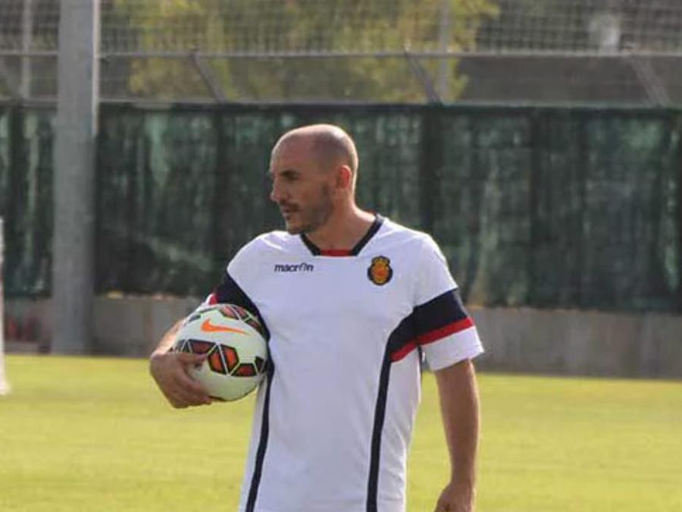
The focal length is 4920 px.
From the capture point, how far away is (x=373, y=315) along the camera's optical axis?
14.0 metres

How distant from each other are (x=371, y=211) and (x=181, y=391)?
39.2m

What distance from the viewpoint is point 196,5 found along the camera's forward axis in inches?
2245

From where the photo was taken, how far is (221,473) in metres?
30.1

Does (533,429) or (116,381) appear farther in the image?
(116,381)

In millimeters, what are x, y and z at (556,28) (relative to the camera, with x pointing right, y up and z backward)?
(2341, 2469, -53436)

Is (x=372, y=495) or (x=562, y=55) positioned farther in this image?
(x=562, y=55)

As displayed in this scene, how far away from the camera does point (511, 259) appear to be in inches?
2115

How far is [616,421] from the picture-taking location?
39.1 metres

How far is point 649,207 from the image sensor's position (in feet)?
173

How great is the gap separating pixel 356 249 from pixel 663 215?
38.7 meters

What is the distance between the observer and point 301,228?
14.0m

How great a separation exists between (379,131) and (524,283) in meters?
2.45

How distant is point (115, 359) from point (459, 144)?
4.47 metres

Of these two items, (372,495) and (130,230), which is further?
(130,230)

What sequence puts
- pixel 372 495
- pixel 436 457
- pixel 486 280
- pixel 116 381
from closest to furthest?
1. pixel 372 495
2. pixel 436 457
3. pixel 116 381
4. pixel 486 280

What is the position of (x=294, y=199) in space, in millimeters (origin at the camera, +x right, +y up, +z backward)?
(-132, 161, -13923)

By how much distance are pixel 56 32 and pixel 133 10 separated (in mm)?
1737

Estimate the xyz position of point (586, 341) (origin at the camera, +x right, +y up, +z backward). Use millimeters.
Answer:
(2639, -919, -52799)

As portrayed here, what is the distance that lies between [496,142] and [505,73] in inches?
131

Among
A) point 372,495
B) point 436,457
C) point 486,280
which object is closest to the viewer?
point 372,495

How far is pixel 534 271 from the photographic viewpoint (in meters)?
53.6

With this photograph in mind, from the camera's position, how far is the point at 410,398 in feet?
46.5
